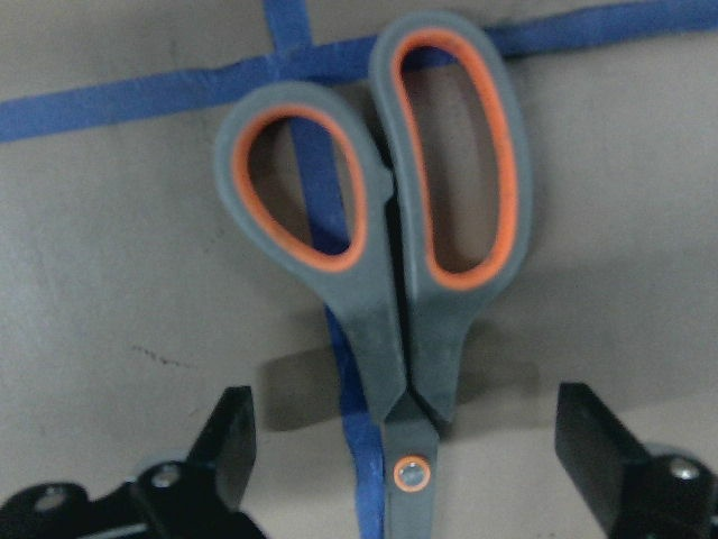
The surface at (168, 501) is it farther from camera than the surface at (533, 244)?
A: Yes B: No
B
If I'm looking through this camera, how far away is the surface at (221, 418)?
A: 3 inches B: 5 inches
B
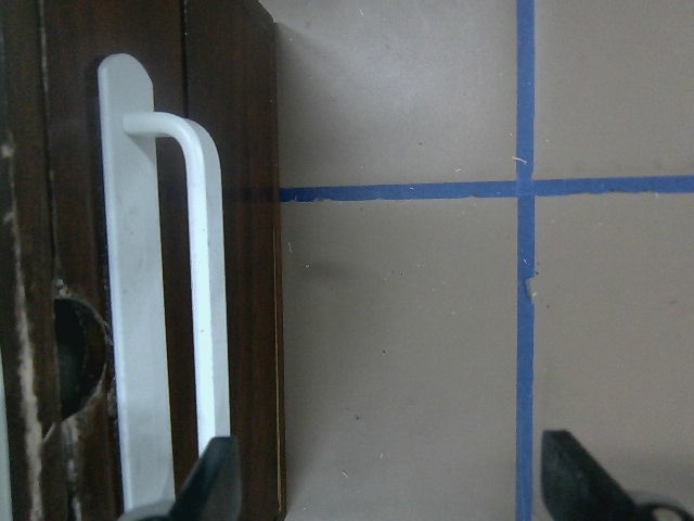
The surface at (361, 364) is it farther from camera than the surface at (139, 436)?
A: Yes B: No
A
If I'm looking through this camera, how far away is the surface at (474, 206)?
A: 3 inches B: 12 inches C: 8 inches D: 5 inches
B
